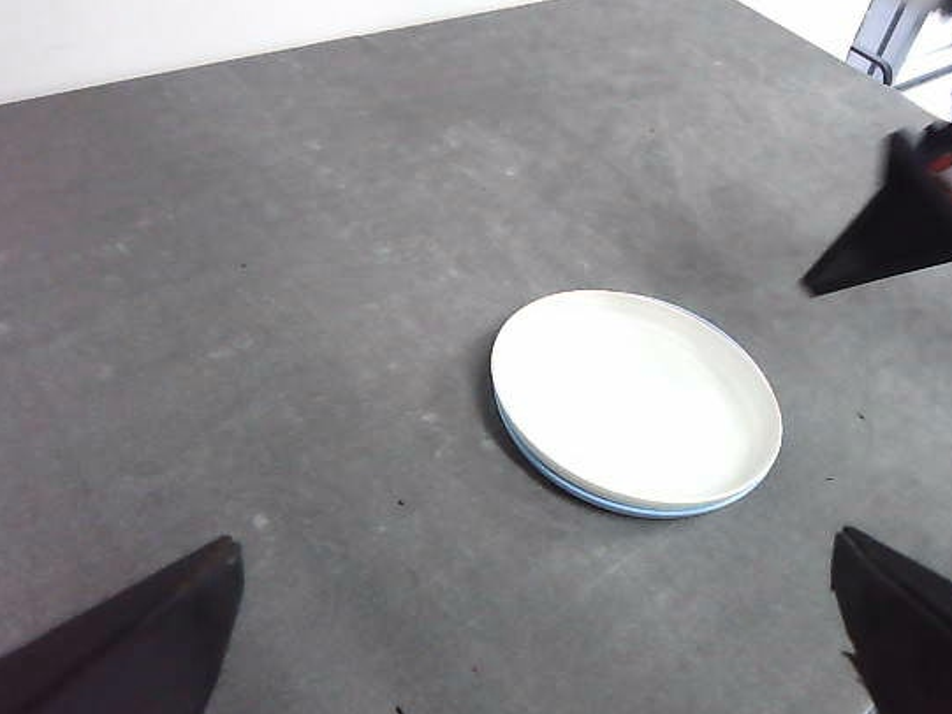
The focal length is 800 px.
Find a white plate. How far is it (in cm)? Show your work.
Location: (630, 396)
Opposite edges: (492, 366), (779, 435)
Apparent size = sqrt((779 - 492)^2 + (435 - 366)^2) = 295 px
Actual size ≈ 19.9 cm
Distance = focal length * actual size / apparent size = 800 * 19.9 / 295 = 54.0 cm
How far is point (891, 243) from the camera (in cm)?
45.7
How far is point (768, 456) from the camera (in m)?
0.523
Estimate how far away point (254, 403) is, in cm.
51.6
